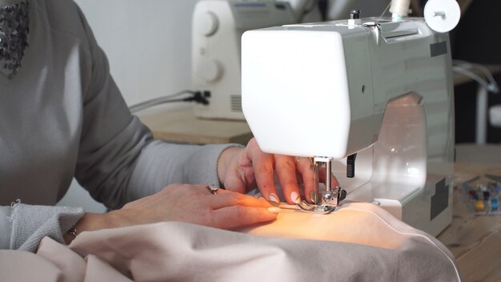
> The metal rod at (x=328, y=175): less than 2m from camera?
Yes.
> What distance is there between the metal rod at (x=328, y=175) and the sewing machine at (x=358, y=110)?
Around 0.074m, point to point.
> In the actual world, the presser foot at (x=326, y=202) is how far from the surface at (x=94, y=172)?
Approximately 0.386m.
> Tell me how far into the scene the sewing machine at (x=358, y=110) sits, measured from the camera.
Roughly 0.961m.
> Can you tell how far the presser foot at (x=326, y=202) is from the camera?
1.009m, roughly.
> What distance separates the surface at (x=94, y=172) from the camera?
Roughly 1.296m from the viewpoint.
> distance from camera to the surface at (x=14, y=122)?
That's 1.130m.
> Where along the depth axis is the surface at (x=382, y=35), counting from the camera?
Close to 1.011m.
